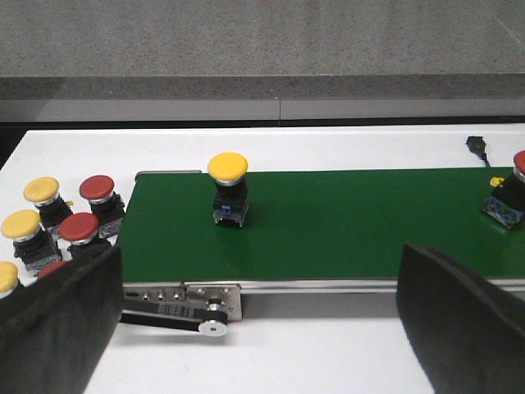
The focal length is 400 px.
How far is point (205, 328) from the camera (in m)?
0.379
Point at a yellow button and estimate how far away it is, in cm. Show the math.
Pixel: (228, 166)
Endpoints: (208, 166), (247, 166)
Size in the image = 247 − 208 = 39 px
True size ≈ 3.7 cm
Distance from the camera = focal length × true size ÷ size in the image = 400 × 3.7 ÷ 39 = 37.9 cm
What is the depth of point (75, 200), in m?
0.544
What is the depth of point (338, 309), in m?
0.428
